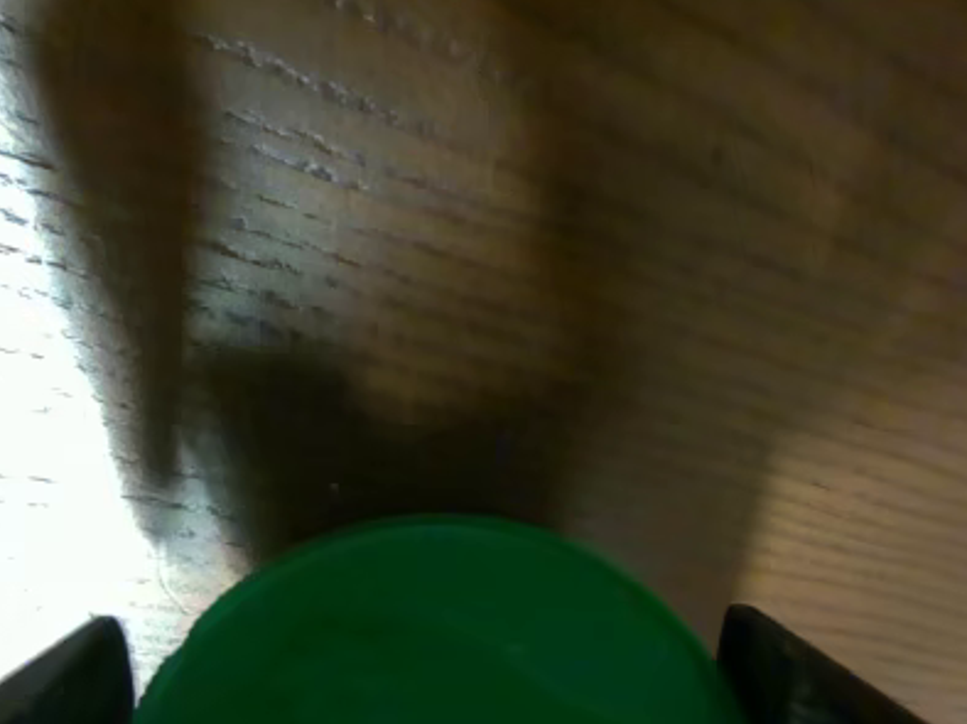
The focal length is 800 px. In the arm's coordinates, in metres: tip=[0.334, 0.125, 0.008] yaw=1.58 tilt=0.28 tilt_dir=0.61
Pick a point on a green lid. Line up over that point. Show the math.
Green lid: at (435, 681)
Spot straight below the gripper: (385, 551)
Error right in the image ~ 0.002 m
Error up in the image ~ 0.014 m, ignoring height (the point only appears below the landing spot because of the viewpoint)
Image right, in the arm's axes = (cos(yaw), sin(yaw)) = (cos(1.58), sin(1.58)) = (-0.009, 1.000)
Image up, in the arm's axes = (-sin(yaw), cos(yaw)) = (-1.000, -0.009)
Move = error right * image right + error up * image up = 0.002 * (-0.009, 1.000) + 0.014 * (-1.000, -0.009) = (-0.014, 0.002) m
Goal = tip + move = (0.334, 0.125) + (-0.014, 0.002) = (0.320, 0.127) m
Length of the move = sqrt((-0.014)**2 + 0.002**2) = 0.014 m
Lined up before the move (within 0.02 m)? 0.014 < 0.02, so yes
